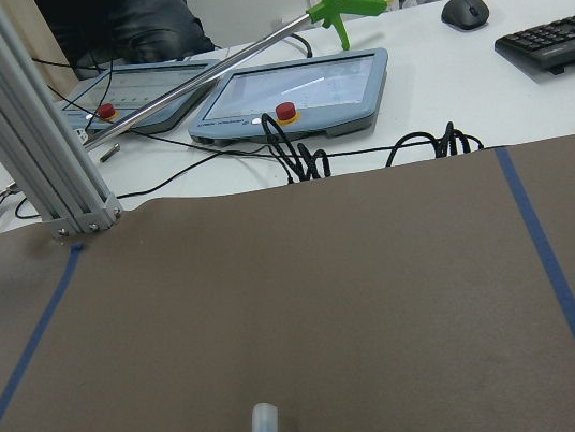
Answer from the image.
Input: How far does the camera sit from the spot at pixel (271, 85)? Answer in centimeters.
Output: 84.8
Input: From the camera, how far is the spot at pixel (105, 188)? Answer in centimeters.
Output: 49.4
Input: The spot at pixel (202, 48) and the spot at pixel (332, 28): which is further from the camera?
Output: spot at pixel (202, 48)
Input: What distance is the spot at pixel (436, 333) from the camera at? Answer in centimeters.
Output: 32.1
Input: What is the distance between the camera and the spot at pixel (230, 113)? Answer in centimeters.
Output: 80.5
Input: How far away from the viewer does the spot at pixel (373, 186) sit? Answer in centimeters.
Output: 45.2
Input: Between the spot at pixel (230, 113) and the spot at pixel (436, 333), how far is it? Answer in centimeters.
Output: 57.4
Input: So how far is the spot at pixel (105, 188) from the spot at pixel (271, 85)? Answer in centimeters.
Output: 43.2
